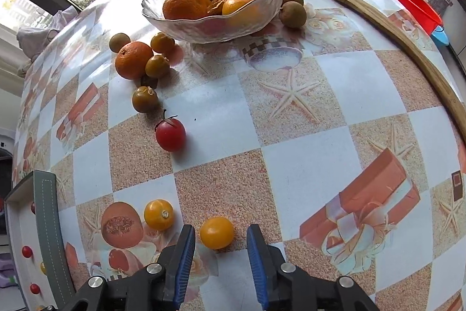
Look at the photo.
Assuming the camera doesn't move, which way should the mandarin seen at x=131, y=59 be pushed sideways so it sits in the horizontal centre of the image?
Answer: right
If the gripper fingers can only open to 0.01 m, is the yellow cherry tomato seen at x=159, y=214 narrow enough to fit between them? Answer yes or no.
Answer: no
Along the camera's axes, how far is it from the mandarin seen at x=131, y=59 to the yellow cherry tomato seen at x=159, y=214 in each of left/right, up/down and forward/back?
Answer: 0.036 m to the right, 0.128 m down and 0.011 m back
